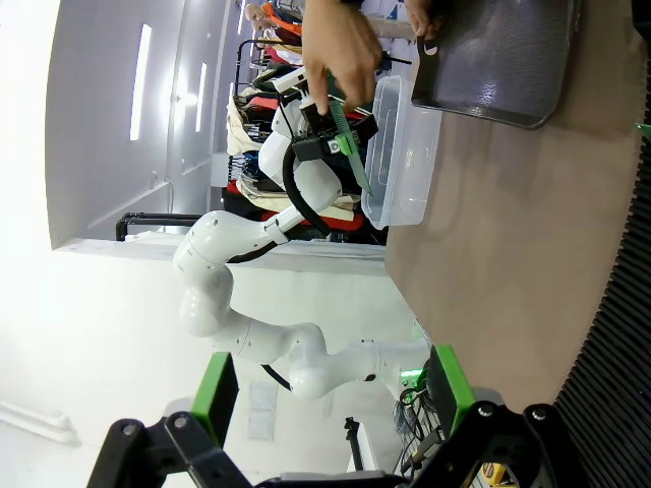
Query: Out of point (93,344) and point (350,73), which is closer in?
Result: Point (350,73).
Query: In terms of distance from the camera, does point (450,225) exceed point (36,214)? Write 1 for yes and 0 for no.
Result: 0
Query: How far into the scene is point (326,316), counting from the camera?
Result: Roughly 207.8 cm.
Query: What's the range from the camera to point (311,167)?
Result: Roughly 63.7 cm.
